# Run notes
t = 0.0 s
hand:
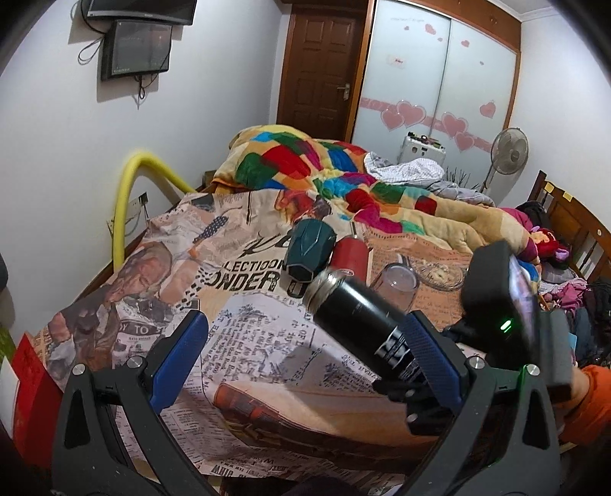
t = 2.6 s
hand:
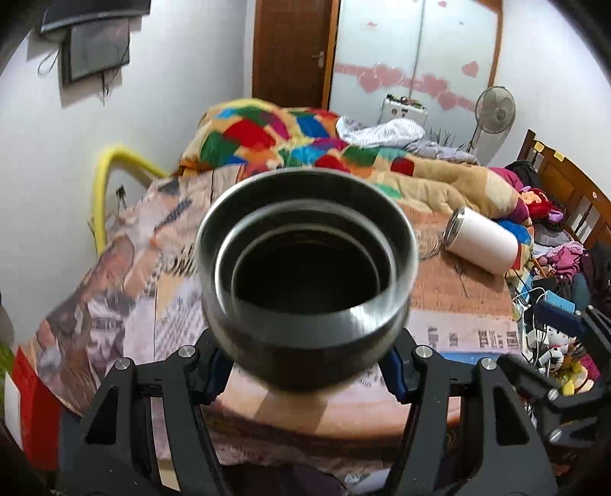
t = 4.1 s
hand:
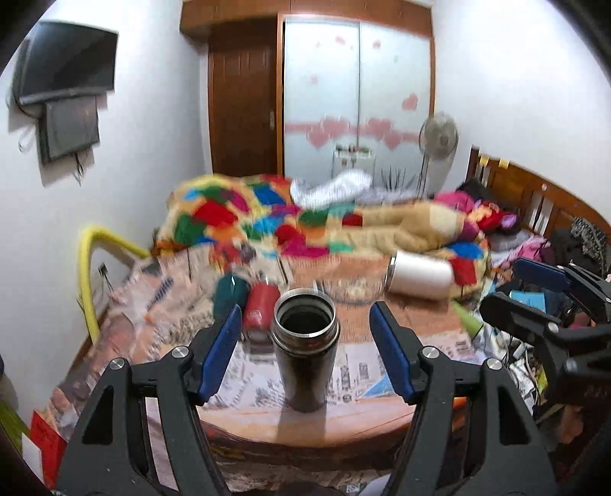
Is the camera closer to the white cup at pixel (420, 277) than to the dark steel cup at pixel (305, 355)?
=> no
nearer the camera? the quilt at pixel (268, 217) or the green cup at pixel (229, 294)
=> The quilt at pixel (268, 217) and the green cup at pixel (229, 294) differ in depth, and the closer of them is the green cup.
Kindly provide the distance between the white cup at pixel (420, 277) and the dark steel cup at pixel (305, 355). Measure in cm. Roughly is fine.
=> Measured in 3D, the distance from the white cup at pixel (420, 277) to the dark steel cup at pixel (305, 355) is 33 cm.
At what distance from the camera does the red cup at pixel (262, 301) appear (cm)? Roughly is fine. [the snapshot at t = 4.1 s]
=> The camera is separated from the red cup at pixel (262, 301) by 39 cm.
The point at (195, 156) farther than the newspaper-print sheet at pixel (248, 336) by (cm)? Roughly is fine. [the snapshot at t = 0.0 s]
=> From the camera, the point at (195, 156) is more distant than the newspaper-print sheet at pixel (248, 336) by 116 cm.
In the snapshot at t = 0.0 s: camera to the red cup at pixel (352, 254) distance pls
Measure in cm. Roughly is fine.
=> From where the picture was taken, the red cup at pixel (352, 254) is about 34 cm away.
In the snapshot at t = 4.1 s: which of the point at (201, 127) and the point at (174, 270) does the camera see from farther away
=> Of the point at (201, 127) and the point at (174, 270), the more distant from the viewpoint is the point at (201, 127).
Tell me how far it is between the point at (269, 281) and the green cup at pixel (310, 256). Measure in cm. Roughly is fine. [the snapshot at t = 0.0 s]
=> In the real scene, the point at (269, 281) and the green cup at pixel (310, 256) are separated by 8 cm, point to point.
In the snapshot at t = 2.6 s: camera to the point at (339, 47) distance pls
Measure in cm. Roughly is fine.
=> The point at (339, 47) appears at a camera distance of 143 cm.
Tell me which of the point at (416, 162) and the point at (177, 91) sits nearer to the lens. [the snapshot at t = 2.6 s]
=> From the camera's viewpoint, the closer of the point at (416, 162) and the point at (177, 91) is the point at (416, 162).
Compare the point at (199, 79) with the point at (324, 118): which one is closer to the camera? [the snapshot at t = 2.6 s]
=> In the depth comparison of the point at (199, 79) and the point at (324, 118), the closer one is the point at (324, 118).
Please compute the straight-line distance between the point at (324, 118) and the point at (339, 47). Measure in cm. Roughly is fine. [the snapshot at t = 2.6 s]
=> Measured point to point, the point at (324, 118) and the point at (339, 47) are 120 cm apart.
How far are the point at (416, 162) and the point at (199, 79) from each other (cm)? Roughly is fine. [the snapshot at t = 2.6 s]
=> Straight-line distance, the point at (416, 162) to the point at (199, 79): 176 cm.
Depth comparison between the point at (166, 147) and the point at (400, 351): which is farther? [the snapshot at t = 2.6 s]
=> Comparing how far the point at (166, 147) and the point at (400, 351) are from the camera, the farther is the point at (166, 147).
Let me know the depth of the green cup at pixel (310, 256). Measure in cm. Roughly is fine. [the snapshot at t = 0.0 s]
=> The green cup at pixel (310, 256) appears at a camera distance of 34 cm.
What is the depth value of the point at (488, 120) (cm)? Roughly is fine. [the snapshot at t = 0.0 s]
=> The depth of the point at (488, 120) is 145 cm.
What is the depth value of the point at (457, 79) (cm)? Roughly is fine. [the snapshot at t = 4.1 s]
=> From the lens, the point at (457, 79) is about 131 cm away.
